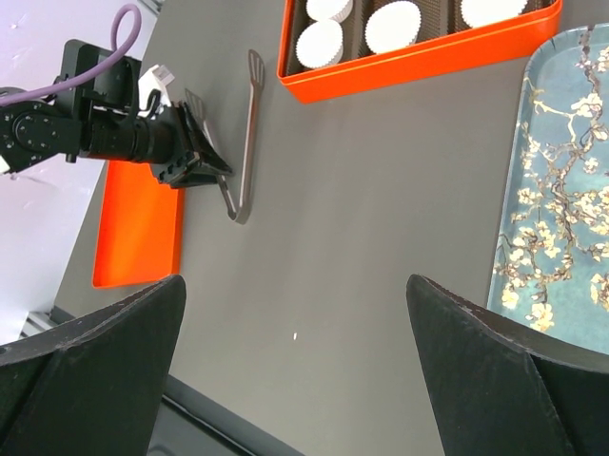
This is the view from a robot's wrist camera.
- Compute the depth of the surface at (390,434) in camera coordinates. Round it. Reply in plain English.
- The camera is 38 cm from the surface at (390,434).
- Compute the depth of the surface at (587,278) in camera coordinates. Round it. Reply in plain English.
- The camera is 32 cm from the surface at (587,278).
- Compute the depth of the surface at (551,359) in camera coordinates. Round it. Reply in plain English.
- The camera is 7 cm from the surface at (551,359).
- Compute the depth of the surface at (442,146) in camera coordinates. Round it. Reply in plain English.
- The camera is 42 cm from the surface at (442,146).
- Compute the depth of the surface at (53,404) in camera coordinates. Round it. Reply in plain English.
- The camera is 7 cm from the surface at (53,404).
- Compute the depth of the surface at (61,431) in camera coordinates. Round it. Reply in plain English.
- The camera is 7 cm from the surface at (61,431).
- please estimate depth for the surface at (368,152)
Round it. Reply in plain English.
- About 47 cm.
- How far is the surface at (368,152) from the surface at (53,404)? Round it. Reply in plain English.
- approx 44 cm
